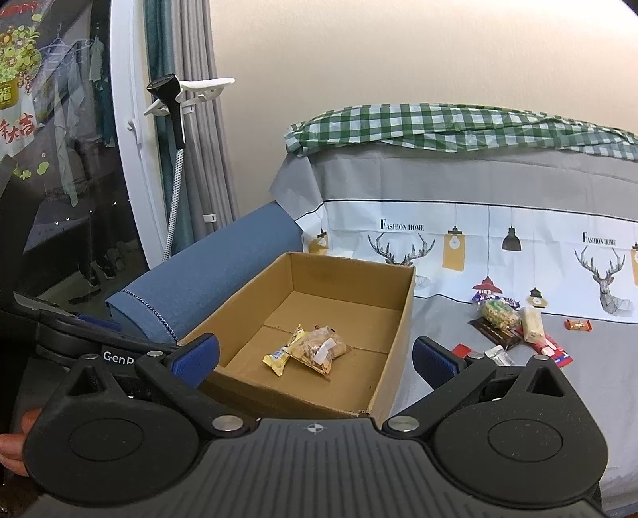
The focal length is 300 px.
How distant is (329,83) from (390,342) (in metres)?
0.872

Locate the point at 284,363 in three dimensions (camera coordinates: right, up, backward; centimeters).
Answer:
(-5.2, -15.7, -46.5)

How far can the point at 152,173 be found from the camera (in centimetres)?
106.5

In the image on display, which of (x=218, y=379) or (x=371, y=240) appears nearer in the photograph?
(x=218, y=379)

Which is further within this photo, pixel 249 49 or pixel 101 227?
pixel 101 227

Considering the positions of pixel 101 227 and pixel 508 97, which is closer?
pixel 508 97

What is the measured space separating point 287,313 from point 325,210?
14.63 inches

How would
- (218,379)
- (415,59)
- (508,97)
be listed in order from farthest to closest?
(415,59) → (508,97) → (218,379)

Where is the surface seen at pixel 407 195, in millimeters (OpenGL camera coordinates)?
(256, 200, -797)

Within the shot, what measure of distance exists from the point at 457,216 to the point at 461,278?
17.5cm

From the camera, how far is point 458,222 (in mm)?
743

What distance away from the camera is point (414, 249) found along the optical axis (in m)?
0.799

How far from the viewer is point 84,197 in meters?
1.205

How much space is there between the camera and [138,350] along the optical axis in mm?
134

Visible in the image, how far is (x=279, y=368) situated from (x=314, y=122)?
2.332 ft

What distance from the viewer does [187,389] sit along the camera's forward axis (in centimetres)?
6.9

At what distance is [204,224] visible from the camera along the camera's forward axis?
1048 mm

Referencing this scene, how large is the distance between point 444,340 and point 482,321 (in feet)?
0.330

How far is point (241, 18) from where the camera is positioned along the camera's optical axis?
87.0 cm

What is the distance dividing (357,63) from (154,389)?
3.489 ft

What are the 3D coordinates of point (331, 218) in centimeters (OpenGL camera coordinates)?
(4.6, 14.1, -86.9)

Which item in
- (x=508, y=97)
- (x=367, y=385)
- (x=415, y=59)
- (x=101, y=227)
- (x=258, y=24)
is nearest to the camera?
(x=367, y=385)

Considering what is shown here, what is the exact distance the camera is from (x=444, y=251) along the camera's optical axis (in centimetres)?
76.0
